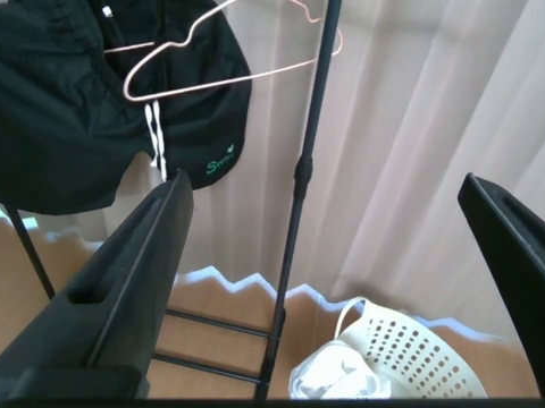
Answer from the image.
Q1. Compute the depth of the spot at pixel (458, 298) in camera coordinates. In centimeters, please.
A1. Somewhere near 130.7 cm.

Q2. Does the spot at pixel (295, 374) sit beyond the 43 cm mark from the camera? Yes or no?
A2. yes

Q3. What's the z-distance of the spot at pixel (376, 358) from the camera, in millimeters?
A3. Somewhere near 1175 mm.

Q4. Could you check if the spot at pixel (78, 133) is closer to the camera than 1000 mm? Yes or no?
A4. yes

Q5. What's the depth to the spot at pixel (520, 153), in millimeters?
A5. Estimated at 856 mm.

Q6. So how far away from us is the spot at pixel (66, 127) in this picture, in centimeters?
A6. The camera is 62.3 cm from the spot at pixel (66, 127).

